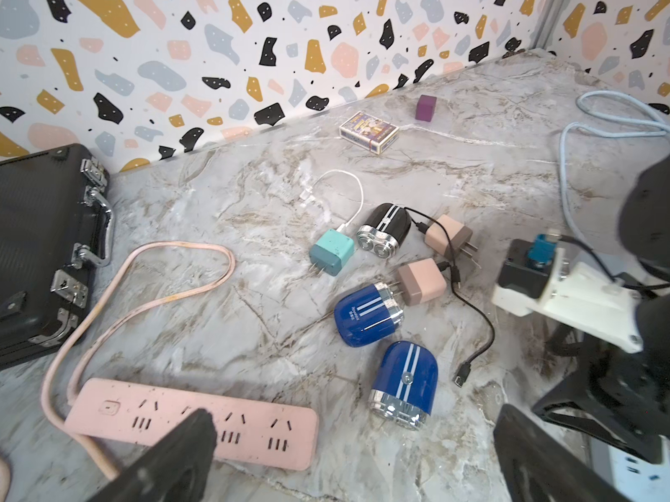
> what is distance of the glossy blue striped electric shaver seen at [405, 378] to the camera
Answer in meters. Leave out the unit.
0.252
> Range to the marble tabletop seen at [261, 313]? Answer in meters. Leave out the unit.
0.338
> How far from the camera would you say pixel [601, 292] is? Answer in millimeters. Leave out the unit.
184
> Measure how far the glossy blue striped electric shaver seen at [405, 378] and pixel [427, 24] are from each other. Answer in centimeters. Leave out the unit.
62.5
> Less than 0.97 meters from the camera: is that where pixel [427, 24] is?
yes
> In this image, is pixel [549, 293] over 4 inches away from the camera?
yes
